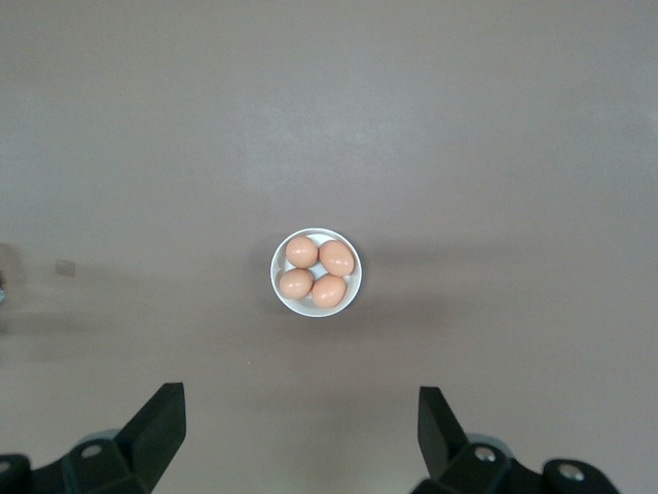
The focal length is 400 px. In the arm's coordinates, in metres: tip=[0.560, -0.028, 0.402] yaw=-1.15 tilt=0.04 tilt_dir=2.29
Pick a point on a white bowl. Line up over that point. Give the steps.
White bowl: at (277, 270)
Spot straight below the gripper: (331, 259)
Gap right in the image ≈ -0.073 m
Gap up in the image ≈ -0.016 m
Image right, in the arm's axes = (cos(yaw), sin(yaw)) = (cos(-1.15), sin(-1.15)) = (0.408, -0.913)
Image up, in the arm's axes = (-sin(yaw), cos(yaw)) = (0.913, 0.408)
Move = gap right · image right + gap up · image up = -0.073 · (0.408, -0.913) + (-0.016) · (0.913, 0.408) = (-0.044, 0.060) m
New position = tip + move = (0.560, -0.028) + (-0.044, 0.060) = (0.516, 0.032) m
Length of the move = √((-0.044)² + 0.060²) = 0.074 m
Lined up already (within 0.02 m)? 0.074 ≥ 0.02, so no
